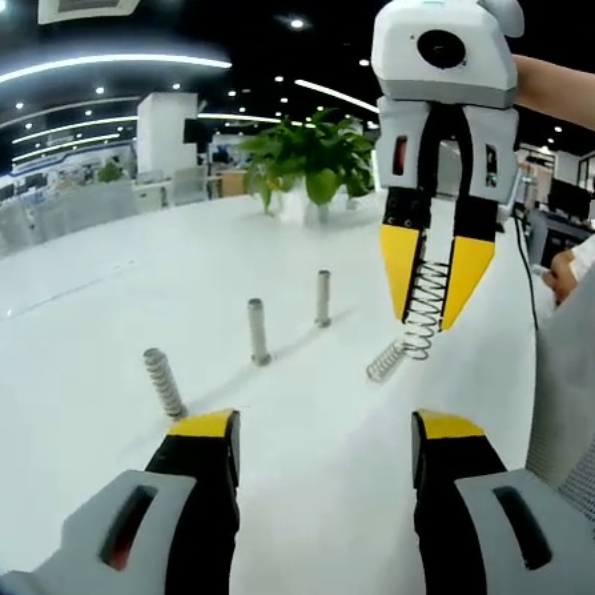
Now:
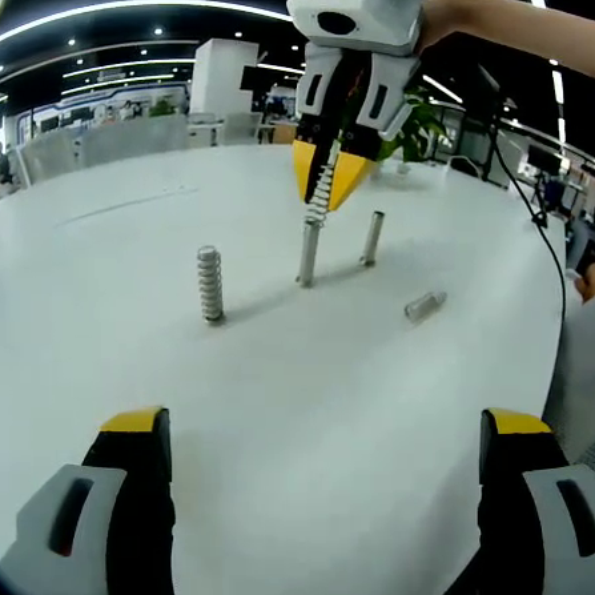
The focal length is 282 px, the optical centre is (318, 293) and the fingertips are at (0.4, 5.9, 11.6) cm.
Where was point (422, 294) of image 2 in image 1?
[385, 348]
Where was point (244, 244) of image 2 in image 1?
[197, 324]
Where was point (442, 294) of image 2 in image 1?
[405, 343]
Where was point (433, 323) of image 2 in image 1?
[400, 377]
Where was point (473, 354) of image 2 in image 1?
[446, 401]
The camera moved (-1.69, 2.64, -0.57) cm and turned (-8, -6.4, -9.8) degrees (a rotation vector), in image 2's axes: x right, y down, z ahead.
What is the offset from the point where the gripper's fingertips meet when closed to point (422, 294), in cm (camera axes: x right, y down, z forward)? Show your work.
In image 1: (385, 348)
Lens distortion: small
With the camera's turn undone = (385, 348) rotated by (8, 6.4, 9.8) degrees = (410, 323)
Parallax in y = 323 − 294 = 29 px
Pixels from centre = 323 − 293 = 30 px
Depth = (focal length × move down − pixels from centre × move ahead) ÷ parallax = (282 × 2.64 − 30 × (-0.57)) ÷ 29 = (744.48 − (-17.1)) ÷ 29 = 761.58 ÷ 29 = 26.3 cm
Right of the camera ≈ 10.1 cm
Down from the camera ≈ 0.2 cm
From the fingertips = (right, down, depth) − fingertips = (10.1, 0.2, 26.3) − (0.4, 5.9, 11.6) = (9.7, -5.7, 14.7) cm
Between the fingers? no
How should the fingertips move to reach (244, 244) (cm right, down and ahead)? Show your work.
In image 1: (197, 324)
Lens distortion: small
With the camera's turn undone = (197, 324) rotated by (8, 6.4, 9.8) degrees = (233, 267)
Parallax in y = 267 − 244 = 23 px
Pixels from centre = 267 − 293 = -26 px
Depth = (focal length × move down − pixels from centre × move ahead) ÷ parallax = (282 × 2.64 − (-26) × (-0.57)) ÷ 23 = (744.48 − 14.82) ÷ 23 = 729.66 ÷ 23 = 31.7 cm
Right of the camera ≈ -8.6 cm
Down from the camera ≈ -5.7 cm
From the fingertips = (right, down, depth) − fingertips = (-8.6, -5.7, 31.7) − (0.4, 5.9, 11.6) = (-9.0, -11.6, 20.1) cm
Between the fingers? no
